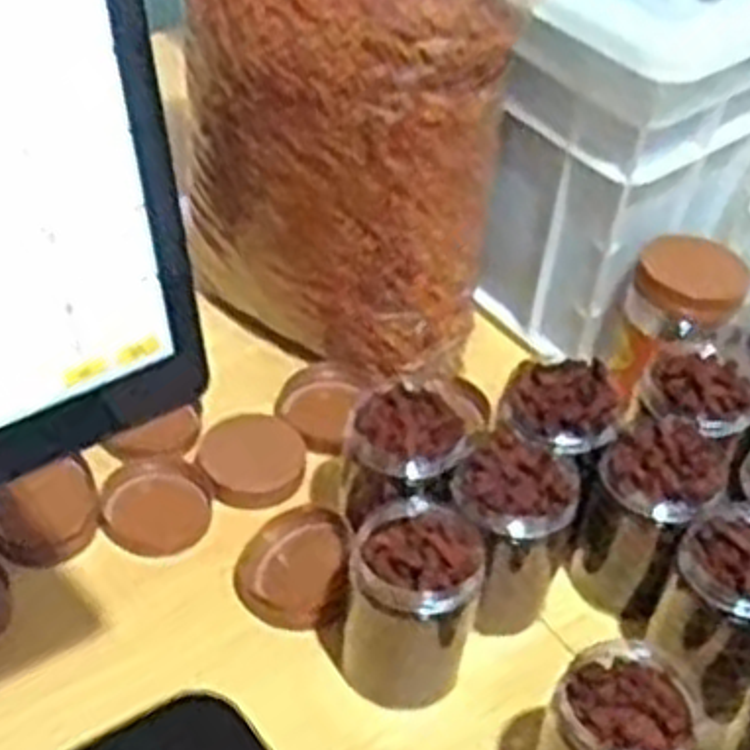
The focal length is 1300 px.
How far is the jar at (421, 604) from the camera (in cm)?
83.0
